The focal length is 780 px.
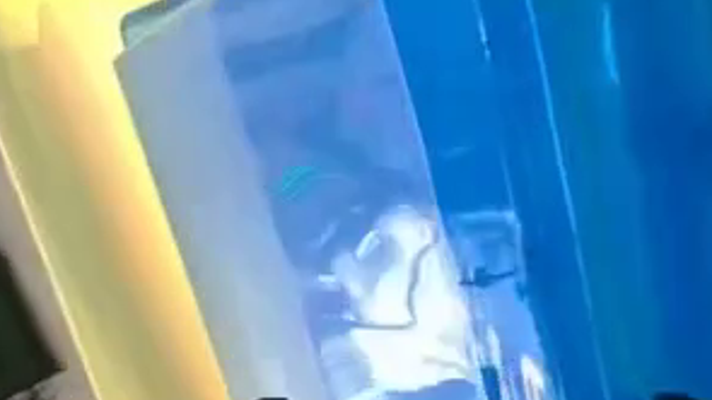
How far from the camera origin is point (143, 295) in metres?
0.258

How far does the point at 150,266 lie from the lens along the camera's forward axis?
26.0 cm

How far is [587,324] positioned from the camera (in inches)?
3.93

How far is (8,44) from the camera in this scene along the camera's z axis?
22.2 cm

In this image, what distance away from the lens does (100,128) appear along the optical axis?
9.77 inches

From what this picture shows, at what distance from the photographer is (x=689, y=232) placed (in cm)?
11.6

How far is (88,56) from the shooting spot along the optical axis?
0.241 m

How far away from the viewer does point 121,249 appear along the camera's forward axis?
0.831ft

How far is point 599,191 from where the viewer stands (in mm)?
103
